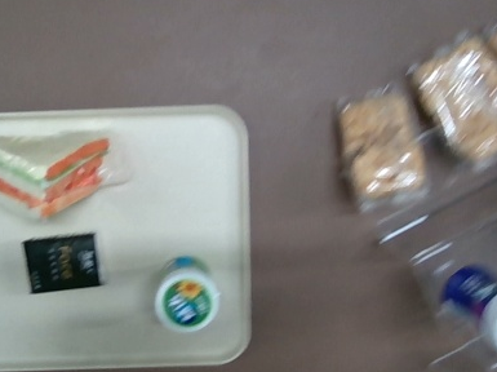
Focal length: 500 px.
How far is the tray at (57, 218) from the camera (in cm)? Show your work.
Actual size ≈ 26.6 cm
Endpoints: (54, 112), (63, 368)
Apparent size = √((63 - 54)² + (368 - 112)²) = 256 px
Distance = focal length · actual size / apparent size = 500 · 26.6 / 256 = 52.0 cm
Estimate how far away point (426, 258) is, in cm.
52.0
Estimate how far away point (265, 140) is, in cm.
49.8
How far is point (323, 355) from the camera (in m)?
0.536
